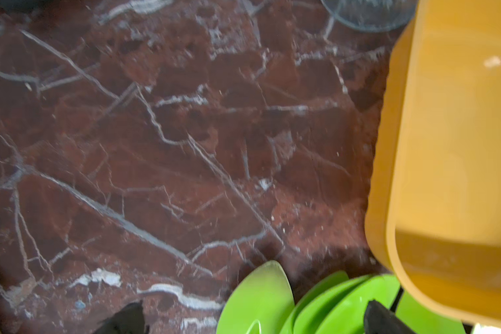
Query: Checking: how far is the yellow bin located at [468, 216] from my camera right now? No need to be exact.
Result: 206 mm from the camera.
